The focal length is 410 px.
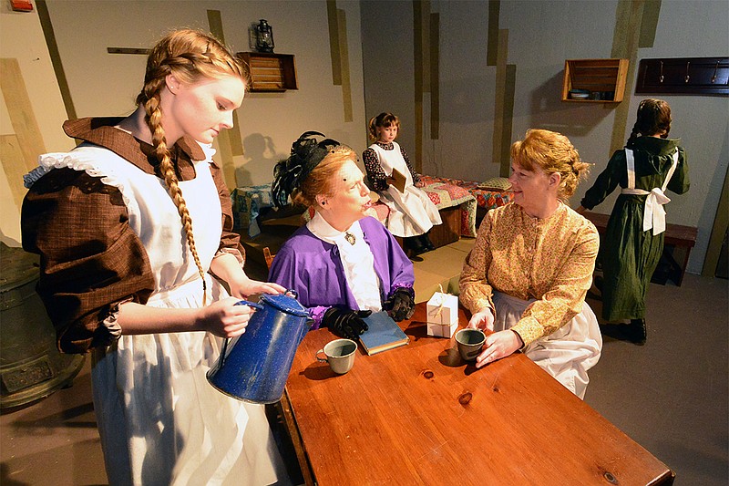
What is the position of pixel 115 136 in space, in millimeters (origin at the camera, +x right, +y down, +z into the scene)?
(-575, -246, 943)

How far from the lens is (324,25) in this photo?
4.81m

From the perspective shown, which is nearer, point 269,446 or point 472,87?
point 269,446

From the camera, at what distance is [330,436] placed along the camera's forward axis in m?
1.01

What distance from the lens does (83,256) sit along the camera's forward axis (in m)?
0.85

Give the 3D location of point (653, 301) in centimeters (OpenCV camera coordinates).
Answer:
(224, 45, 317)

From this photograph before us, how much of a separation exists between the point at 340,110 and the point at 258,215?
1.96 meters

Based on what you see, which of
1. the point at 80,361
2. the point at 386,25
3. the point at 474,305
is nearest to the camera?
the point at 474,305

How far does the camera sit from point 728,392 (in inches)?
88.4

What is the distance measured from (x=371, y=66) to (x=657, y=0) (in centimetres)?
308

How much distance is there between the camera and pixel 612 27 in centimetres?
347

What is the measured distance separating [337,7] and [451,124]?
1949 millimetres

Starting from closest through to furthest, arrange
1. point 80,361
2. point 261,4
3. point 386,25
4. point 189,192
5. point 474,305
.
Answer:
1. point 189,192
2. point 474,305
3. point 80,361
4. point 261,4
5. point 386,25

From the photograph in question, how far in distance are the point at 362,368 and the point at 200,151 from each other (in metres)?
0.80

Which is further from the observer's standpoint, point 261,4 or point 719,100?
point 261,4

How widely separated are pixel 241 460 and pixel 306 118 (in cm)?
429

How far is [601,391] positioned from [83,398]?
3.02 meters

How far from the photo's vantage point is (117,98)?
11.9 feet

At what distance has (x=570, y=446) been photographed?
95 cm

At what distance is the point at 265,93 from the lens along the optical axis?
4.49 metres

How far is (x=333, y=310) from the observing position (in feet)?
4.96

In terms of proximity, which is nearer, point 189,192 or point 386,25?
point 189,192

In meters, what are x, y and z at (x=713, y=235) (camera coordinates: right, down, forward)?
(2.94, -0.06, 3.44)
